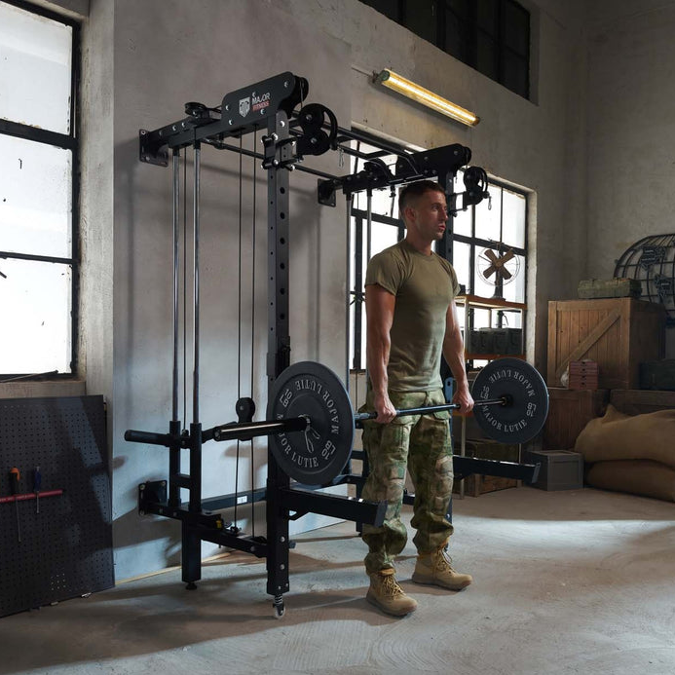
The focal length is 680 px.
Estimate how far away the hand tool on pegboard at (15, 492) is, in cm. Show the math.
Edges: (12, 467), (20, 542)
Actual span ≈ 31.0 cm
Apparent span = √((20 - 12)² + (542 - 467)²) = 75 px
Distance = focal length · actual span / apparent span = 680 · 31.0 / 75 = 281.1 cm
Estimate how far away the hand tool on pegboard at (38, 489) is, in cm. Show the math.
Edges: (37, 465), (37, 513)
Actual span ≈ 19.9 cm
Apparent span = 513 - 465 = 48 px
Distance = focal length · actual span / apparent span = 680 · 19.9 / 48 = 281.9 cm
